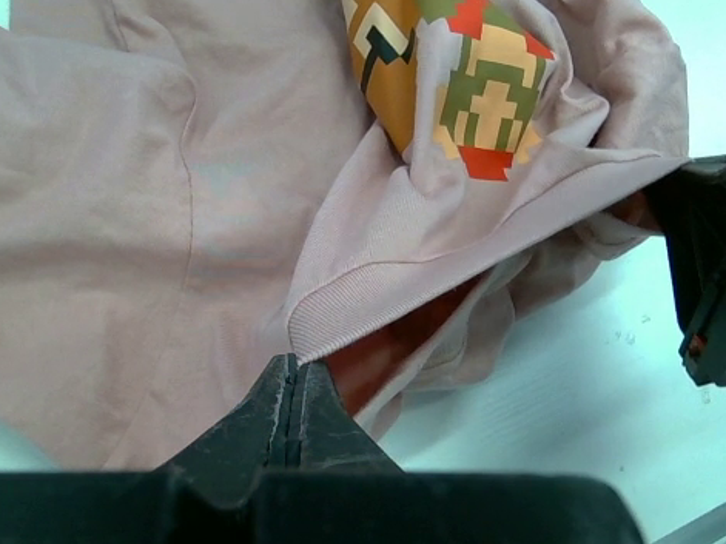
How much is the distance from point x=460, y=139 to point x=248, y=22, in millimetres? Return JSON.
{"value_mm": 124}

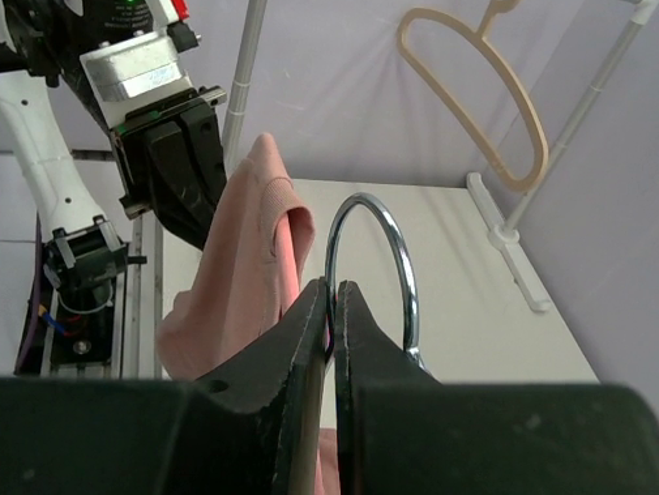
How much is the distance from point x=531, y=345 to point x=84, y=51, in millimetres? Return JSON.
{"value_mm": 793}

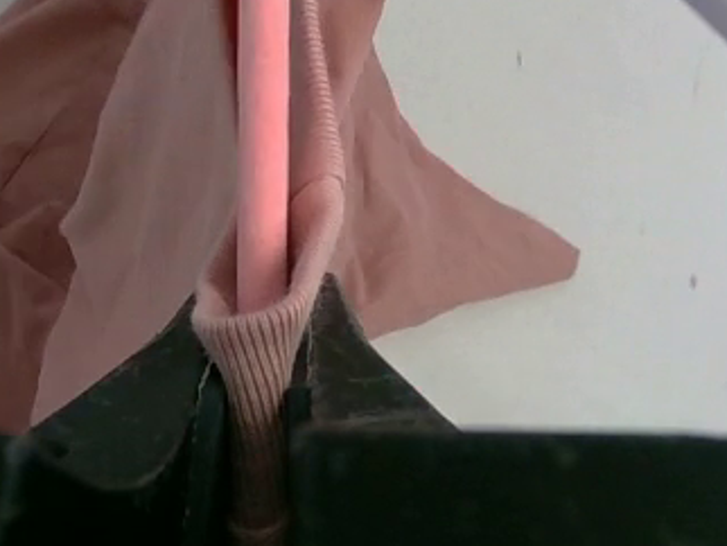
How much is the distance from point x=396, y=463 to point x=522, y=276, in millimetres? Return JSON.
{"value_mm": 550}

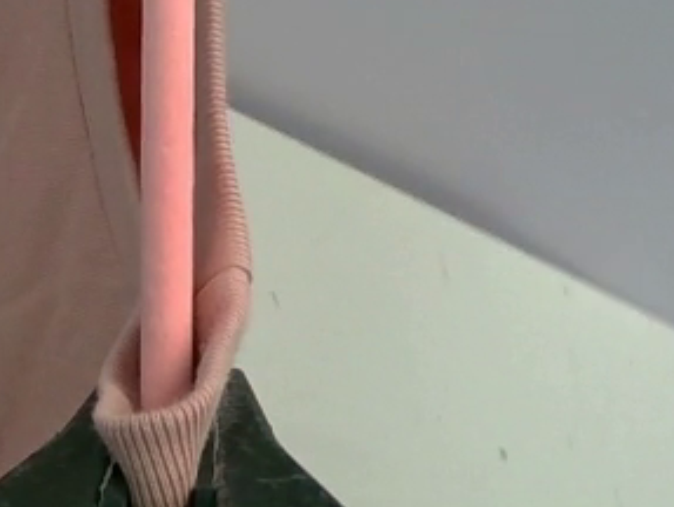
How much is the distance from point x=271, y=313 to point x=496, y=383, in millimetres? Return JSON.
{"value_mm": 197}

